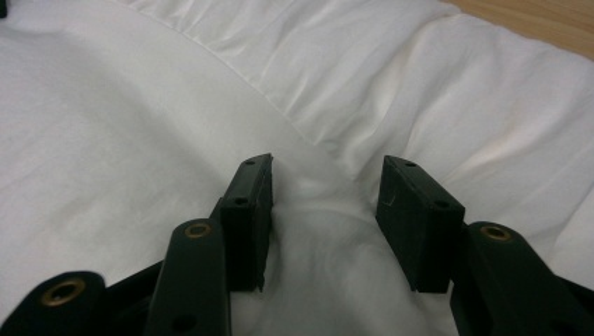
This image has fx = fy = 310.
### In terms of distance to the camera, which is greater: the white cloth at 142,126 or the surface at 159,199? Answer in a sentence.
It's the white cloth at 142,126.

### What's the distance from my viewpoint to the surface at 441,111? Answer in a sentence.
That's 15.3 centimetres.

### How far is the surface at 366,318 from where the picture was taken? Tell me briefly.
9.0 centimetres from the camera.

